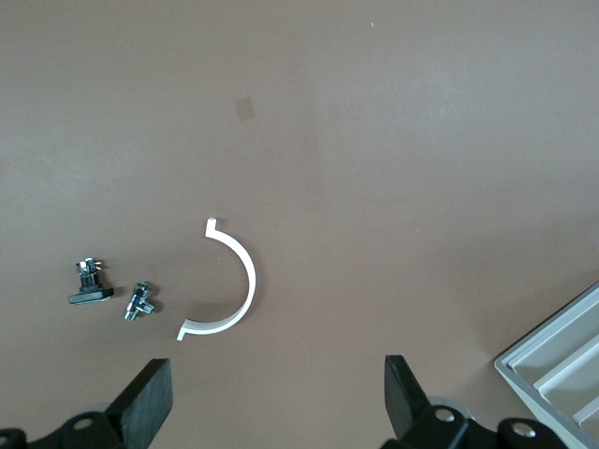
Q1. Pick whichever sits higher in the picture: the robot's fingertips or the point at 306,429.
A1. The robot's fingertips are higher in the picture.

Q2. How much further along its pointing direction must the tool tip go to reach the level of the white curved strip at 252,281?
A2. That'd be 15.3 inches.

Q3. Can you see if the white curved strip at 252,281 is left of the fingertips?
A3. yep

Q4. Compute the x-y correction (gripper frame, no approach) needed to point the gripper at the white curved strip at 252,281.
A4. The gripper should go 2.6 inches to the left and 2.1 inches down.

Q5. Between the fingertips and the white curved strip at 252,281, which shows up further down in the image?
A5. In the image, the fingertips appear further down.

